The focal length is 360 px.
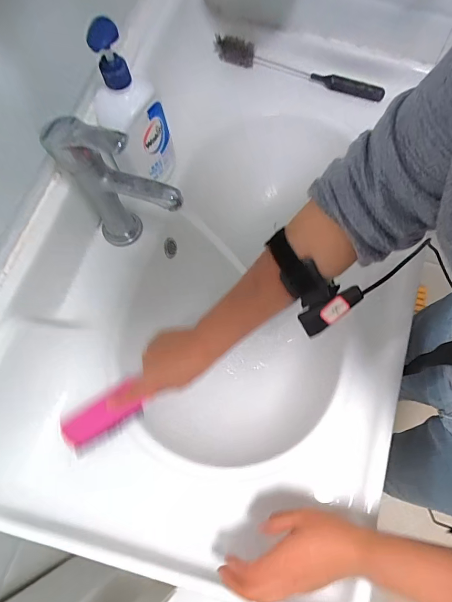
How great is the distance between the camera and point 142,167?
21.48 inches

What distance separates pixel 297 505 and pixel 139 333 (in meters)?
0.338

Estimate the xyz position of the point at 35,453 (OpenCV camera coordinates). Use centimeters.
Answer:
(-22.8, 18.8, 44.4)

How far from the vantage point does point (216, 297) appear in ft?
2.051

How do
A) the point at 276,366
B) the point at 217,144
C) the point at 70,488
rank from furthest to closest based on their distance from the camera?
1. the point at 217,144
2. the point at 276,366
3. the point at 70,488

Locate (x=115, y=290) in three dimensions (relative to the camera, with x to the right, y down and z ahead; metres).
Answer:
(-0.158, -0.010, 0.556)

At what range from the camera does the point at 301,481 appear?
41.0 centimetres

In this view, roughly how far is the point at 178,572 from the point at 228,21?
2.686 feet

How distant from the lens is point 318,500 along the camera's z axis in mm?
394

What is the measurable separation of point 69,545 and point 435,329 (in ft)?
1.705

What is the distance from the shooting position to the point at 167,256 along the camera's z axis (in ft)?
1.902

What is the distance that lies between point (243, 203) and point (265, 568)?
55.8cm

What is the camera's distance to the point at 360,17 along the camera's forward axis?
1.908ft

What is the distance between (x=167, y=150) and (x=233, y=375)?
35.3 centimetres

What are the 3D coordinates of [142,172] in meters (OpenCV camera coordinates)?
(-0.112, -0.176, 0.550)

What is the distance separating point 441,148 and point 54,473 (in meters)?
0.510

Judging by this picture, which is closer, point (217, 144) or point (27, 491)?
point (27, 491)

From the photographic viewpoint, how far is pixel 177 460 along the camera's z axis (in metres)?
0.437

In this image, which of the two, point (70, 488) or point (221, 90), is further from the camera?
point (221, 90)

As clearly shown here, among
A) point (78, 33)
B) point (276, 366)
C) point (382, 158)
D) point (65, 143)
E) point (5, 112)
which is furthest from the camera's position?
point (5, 112)

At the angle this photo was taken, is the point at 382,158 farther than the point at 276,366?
No

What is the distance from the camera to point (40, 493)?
1.390 ft

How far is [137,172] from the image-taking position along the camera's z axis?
54.8 cm
